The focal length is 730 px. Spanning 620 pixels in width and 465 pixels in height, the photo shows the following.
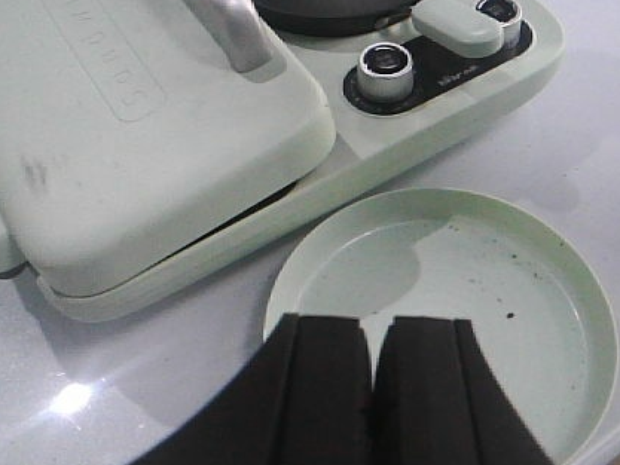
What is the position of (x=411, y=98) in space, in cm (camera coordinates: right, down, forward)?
(5.9, -7.9, 42.2)

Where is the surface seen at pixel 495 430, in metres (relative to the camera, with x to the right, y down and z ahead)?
(0.022, 0.023, 0.086)

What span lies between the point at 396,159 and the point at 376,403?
1.076 feet

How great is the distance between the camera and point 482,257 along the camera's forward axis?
0.42 metres

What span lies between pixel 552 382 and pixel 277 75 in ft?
0.70

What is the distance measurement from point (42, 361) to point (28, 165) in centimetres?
11.3

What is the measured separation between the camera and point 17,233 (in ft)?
1.16

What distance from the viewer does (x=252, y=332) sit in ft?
1.35

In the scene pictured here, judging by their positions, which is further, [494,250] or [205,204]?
[494,250]

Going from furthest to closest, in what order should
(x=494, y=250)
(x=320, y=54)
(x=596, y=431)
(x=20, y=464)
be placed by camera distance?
(x=320, y=54) → (x=494, y=250) → (x=20, y=464) → (x=596, y=431)

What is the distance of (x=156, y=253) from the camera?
1.180ft

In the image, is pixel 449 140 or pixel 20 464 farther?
pixel 449 140

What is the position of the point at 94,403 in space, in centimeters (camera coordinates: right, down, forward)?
(-11.1, 8.8, 39.5)

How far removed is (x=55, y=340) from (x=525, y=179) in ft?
0.97

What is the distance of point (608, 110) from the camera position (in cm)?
49.0

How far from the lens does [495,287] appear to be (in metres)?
0.41

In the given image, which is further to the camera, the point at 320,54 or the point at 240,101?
the point at 320,54

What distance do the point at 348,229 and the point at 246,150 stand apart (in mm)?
98

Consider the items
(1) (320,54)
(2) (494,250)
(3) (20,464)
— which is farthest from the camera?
(1) (320,54)

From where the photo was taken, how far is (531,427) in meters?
0.36

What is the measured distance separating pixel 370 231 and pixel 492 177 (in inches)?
3.67

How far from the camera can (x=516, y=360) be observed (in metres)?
0.38

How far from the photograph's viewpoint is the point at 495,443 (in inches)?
3.28
